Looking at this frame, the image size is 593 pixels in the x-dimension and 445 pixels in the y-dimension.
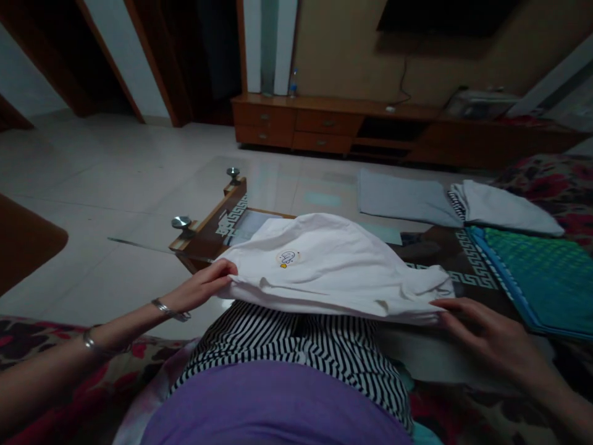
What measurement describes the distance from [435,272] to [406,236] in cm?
46.6

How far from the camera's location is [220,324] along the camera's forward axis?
1.145 feet

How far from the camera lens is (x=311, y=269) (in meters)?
0.411

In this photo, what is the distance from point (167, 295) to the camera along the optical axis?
0.808ft

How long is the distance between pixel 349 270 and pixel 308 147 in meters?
1.673

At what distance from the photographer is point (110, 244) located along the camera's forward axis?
89.2 cm

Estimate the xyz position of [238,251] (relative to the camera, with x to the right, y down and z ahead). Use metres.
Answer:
(-0.135, 0.088, 0.428)

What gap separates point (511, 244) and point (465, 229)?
104mm

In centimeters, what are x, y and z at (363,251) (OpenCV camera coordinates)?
(14.9, 8.7, 45.6)

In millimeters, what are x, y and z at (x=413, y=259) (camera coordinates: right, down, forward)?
(476, 205, 852)

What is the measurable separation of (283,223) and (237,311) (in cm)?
27.1

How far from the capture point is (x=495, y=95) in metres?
1.512

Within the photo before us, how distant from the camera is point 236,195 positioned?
802 millimetres

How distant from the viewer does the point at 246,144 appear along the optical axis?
5.906 ft

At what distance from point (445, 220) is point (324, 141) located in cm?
143.7

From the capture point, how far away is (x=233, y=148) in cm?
193.8

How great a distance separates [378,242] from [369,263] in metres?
0.080

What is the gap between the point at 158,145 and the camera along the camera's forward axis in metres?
1.898
